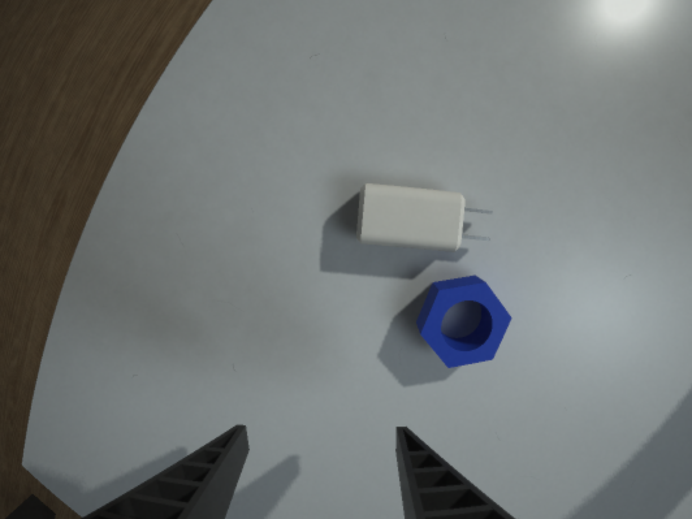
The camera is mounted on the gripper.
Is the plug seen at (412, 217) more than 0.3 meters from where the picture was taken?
no
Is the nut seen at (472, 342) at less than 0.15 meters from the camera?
no
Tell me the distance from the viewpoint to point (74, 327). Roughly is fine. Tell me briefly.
Seen from the camera, point (74, 327) lies at a depth of 0.22 meters.
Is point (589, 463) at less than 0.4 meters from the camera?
yes
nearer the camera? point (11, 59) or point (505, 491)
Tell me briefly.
Between point (11, 59) and point (505, 491), the one more in the foreground is point (505, 491).
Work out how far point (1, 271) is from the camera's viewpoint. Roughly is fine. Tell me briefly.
The distance from the camera to point (1, 271) is 1.17 meters.
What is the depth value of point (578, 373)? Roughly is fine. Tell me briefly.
Point (578, 373) is at a depth of 0.20 meters.
